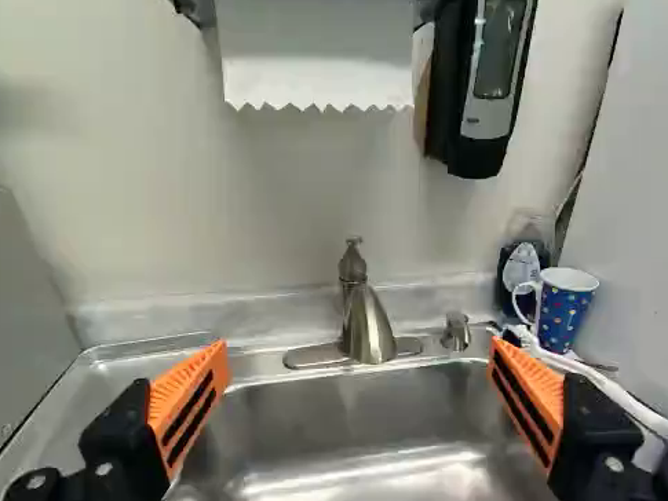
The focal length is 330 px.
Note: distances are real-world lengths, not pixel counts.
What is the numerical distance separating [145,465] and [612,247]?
658mm

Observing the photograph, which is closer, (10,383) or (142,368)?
(10,383)

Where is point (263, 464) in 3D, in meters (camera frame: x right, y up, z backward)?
(-0.127, -0.388, -0.578)

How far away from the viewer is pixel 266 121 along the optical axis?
0.55 meters

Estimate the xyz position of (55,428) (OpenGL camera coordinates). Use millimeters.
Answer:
(-413, -266, -491)

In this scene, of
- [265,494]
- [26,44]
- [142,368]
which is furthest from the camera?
[142,368]

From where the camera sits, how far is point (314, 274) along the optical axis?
66.0cm

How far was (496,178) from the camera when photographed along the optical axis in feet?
2.03

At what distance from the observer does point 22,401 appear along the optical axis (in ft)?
1.48

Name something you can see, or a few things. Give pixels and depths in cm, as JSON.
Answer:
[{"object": "blue patterned mug", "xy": [564, 308], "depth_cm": 52.9}, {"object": "faucet", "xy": [368, 326], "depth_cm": 35.8}, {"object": "soap dispenser", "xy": [497, 58], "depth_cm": 45.6}, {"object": "sink", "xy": [317, 478], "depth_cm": 57.5}]

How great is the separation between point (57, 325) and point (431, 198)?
0.67m

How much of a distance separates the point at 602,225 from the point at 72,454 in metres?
0.88

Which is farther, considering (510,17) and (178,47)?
(178,47)

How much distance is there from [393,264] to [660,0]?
55.1 centimetres

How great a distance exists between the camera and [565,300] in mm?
522

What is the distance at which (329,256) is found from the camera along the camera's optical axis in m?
0.65

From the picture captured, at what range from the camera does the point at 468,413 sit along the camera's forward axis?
1.933ft

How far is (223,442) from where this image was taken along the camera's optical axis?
53.1 centimetres
